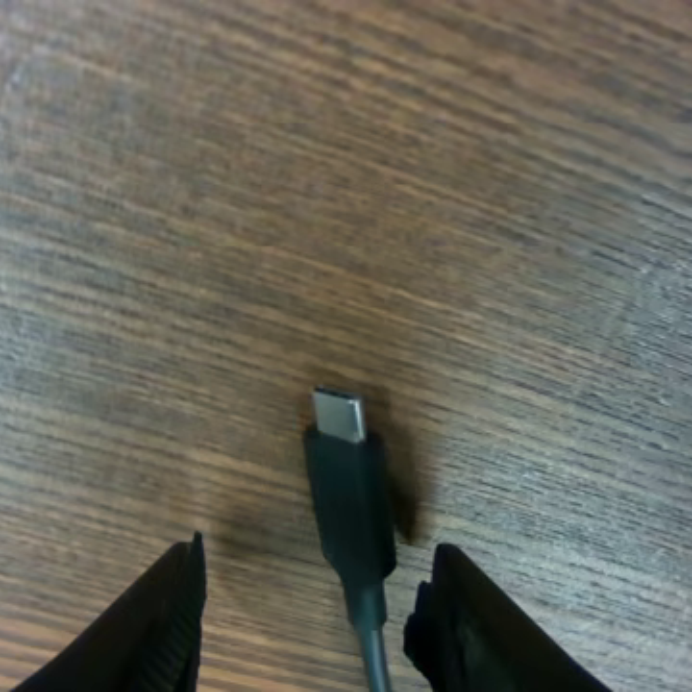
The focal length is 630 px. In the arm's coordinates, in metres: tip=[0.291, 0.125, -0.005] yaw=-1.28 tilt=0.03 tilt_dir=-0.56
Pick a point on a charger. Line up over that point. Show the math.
Charger: pixel (352, 504)
Where the gripper would land: (315, 550)
Error right in the picture ≈ 0.005 m
Error up in the picture ≈ 0.010 m
Picture right, in the arm's axes = (cos(yaw), sin(yaw)) = (cos(-1.28), sin(-1.28)) = (0.287, -0.958)
Picture up, in the arm's axes = (-sin(yaw), cos(yaw)) = (0.958, 0.287)
Move = error right × picture right + error up × picture up = 0.005 × (0.287, -0.958) + 0.010 × (0.958, 0.287) = (0.011, -0.002) m
Goal = tip + move = (0.291, 0.125) + (0.011, -0.002) = (0.302, 0.123) m
Distance to move = √(0.011² + (-0.002)²) = 0.011 m
Lined up before the move (within 0.02 m)? 0.011 < 0.02, so yes
